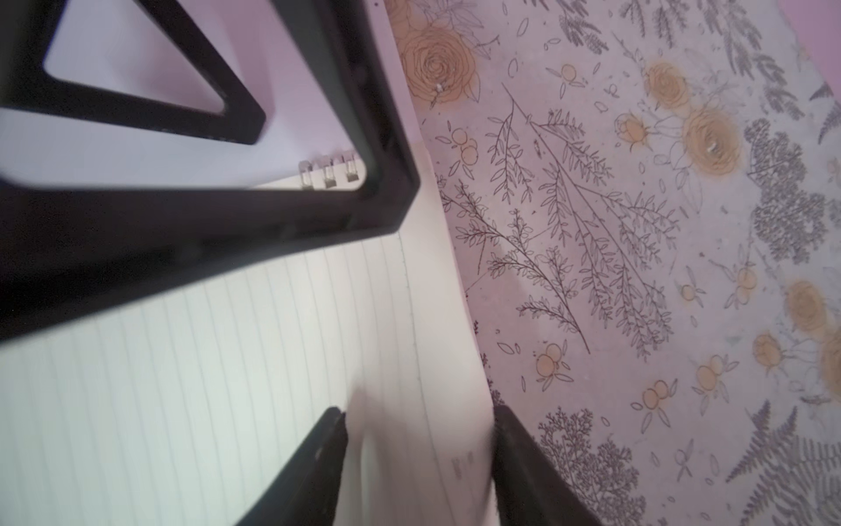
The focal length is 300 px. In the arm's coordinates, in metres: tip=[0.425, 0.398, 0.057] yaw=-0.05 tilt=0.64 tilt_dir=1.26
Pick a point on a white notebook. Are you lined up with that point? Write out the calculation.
White notebook: at (162, 402)
Going straight down, the gripper lands at: (400, 390)
Offset right in the image: about -0.086 m
Offset up in the image: about 0.005 m (measured in the arm's xy plane; from this camera angle, the point appears below the landing spot)
Image right, in the arm's axes = (cos(yaw), sin(yaw)) = (cos(-0.05), sin(-0.05)) = (0.999, -0.050)
Image up, in the arm's axes = (-sin(yaw), cos(yaw)) = (0.050, 0.999)
Move = offset right * image right + offset up * image up = -0.086 * (0.999, -0.050) + 0.005 * (0.050, 0.999) = (-0.086, 0.009) m
New position = tip + move = (0.425, 0.398) + (-0.086, 0.009) = (0.339, 0.407) m
Length of the move = sqrt((-0.086)^2 + 0.009^2) = 0.086 m
Lined up (within 0.02 m)? 0.086 >= 0.02, so no
